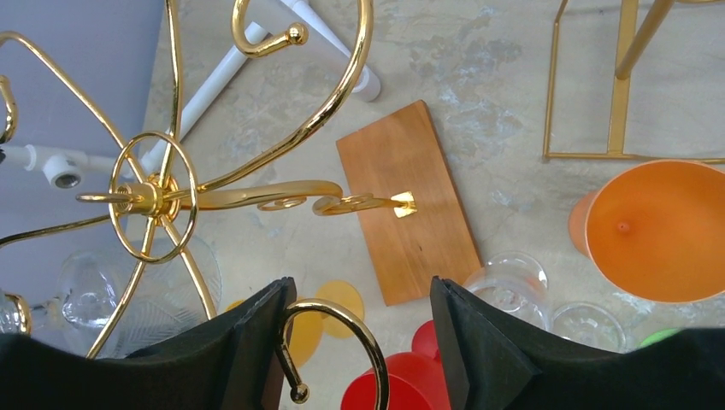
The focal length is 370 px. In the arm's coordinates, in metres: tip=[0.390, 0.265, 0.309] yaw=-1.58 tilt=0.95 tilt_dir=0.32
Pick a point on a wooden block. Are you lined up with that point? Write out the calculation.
Wooden block: pixel (421, 243)
Where the gripper would land, going straight down: (474, 249)
Error right in the picture ≈ -0.058 m
Error up in the picture ≈ 0.005 m
Picture right, in the arm's axes = (cos(yaw), sin(yaw)) = (cos(-1.58), sin(-1.58)) = (-0.009, -1.000)
Picture up, in the arm's axes = (-sin(yaw), cos(yaw)) = (1.000, -0.009)
Move = error right × picture right + error up × picture up = -0.058 × (-0.009, -1.000) + 0.005 × (1.000, -0.009) = (0.006, 0.058) m
New position = tip + move = (0.390, 0.265) + (0.006, 0.058) = (0.396, 0.323) m
Length of the move = √(0.006² + 0.058²) = 0.058 m
Lined up (within 0.02 m)? 0.058 ≥ 0.02, so no
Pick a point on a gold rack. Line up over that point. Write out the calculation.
Gold rack: pixel (630, 51)
Where the gripper would land, going straight down: (474, 249)
Error right in the picture ≈ 0.132 m
Error up in the picture ≈ 0.154 m
Picture right, in the arm's axes = (cos(yaw), sin(yaw)) = (cos(-1.58), sin(-1.58)) = (-0.009, -1.000)
Picture up, in the arm's axes = (-sin(yaw), cos(yaw)) = (1.000, -0.009)
Move = error right × picture right + error up × picture up = 0.132 × (-0.009, -1.000) + 0.154 × (1.000, -0.009) = (0.153, -0.133) m
New position = tip + move = (0.390, 0.265) + (0.153, -0.133) = (0.543, 0.132) m
Length of the move = √(0.153² + (-0.133)²) = 0.203 m
Lined up before moving (within 0.02 m)? 0.203 ≥ 0.02, so no
